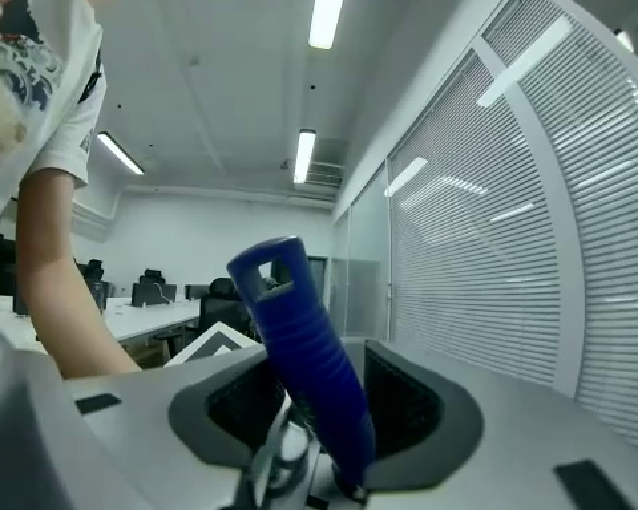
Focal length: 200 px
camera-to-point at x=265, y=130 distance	310 centimetres
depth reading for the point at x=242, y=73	200 centimetres
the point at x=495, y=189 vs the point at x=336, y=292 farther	the point at x=336, y=292
